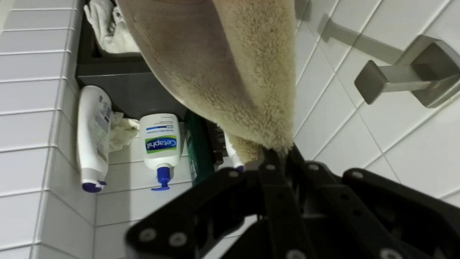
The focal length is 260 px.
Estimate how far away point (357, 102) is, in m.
0.375
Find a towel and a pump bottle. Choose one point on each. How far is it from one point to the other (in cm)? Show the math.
Towel: at (266, 82), depth ≈ 13.4 cm
Pump bottle: at (161, 140), depth ≈ 67.1 cm
Offset across the image ≈ 20.1 cm
Depth offset = 67.1 − 13.4 = 53.7 cm
Total distance = √(offset across the image² + depth offset²) = √(20.1² + 53.7²) = 57.3 cm
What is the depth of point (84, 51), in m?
0.591
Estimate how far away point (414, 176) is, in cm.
30.3
